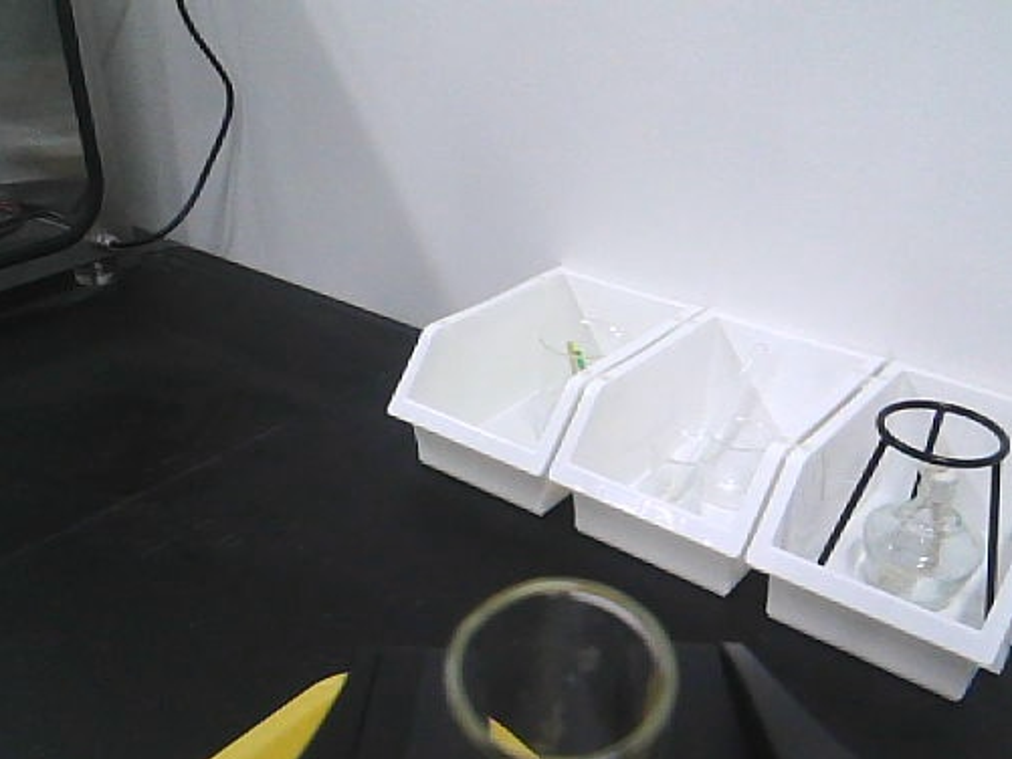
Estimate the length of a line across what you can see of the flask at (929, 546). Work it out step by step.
Real span: about 7.0 cm
Endpoints: (888, 505), (964, 581)
Span in the image = sqrt((964 - 888)^2 + (581 - 505)^2) = 107 px
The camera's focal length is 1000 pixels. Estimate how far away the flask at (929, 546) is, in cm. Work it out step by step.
Distance = focal length * real span / span in the image = 1000 * 7.0 / 107 = 65.4 cm
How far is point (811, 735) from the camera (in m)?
0.092
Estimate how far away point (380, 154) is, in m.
1.029
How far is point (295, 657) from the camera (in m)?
0.642
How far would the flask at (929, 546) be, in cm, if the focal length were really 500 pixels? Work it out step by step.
Distance = focal length * real span / span in the image = 500 * 7.0 / 107 = 32.7 cm
